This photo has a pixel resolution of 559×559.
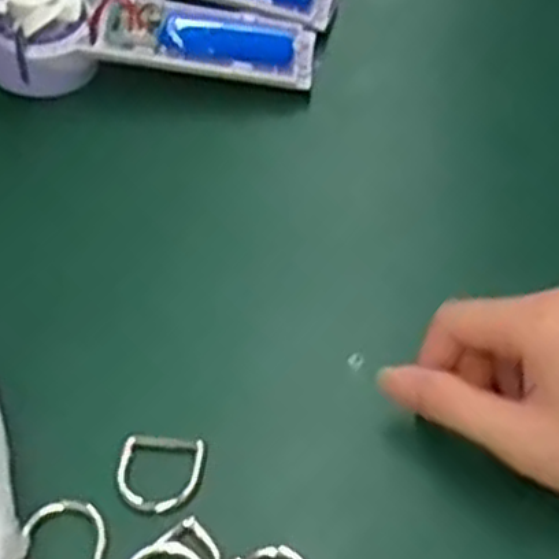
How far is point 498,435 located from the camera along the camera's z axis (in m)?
0.347

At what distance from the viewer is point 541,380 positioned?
0.340 m

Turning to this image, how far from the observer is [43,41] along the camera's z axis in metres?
0.498

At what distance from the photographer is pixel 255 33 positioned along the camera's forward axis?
0.505 m

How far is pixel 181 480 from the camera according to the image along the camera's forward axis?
388 millimetres

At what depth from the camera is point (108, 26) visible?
50.4 centimetres

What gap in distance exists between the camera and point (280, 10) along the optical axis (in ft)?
1.691

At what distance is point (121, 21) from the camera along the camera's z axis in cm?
50.6

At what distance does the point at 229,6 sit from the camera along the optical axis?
521mm
